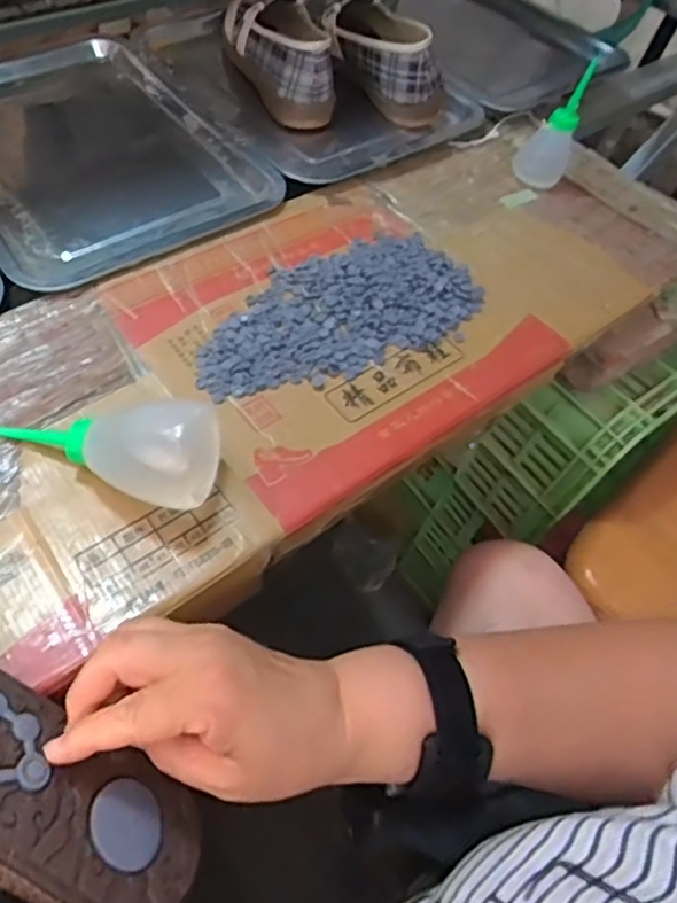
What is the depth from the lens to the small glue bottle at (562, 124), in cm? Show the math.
Edges: (598, 62), (513, 173)
Real size parallel to the image plane ≈ 13.8 cm
Apparent size = √((598 - 513)² + (173 - 62)²) = 140 px
Focal length ≈ 690 px
Distance from the camera = focal length · real size / apparent size = 690 · 13.8 / 140 = 68.0 cm
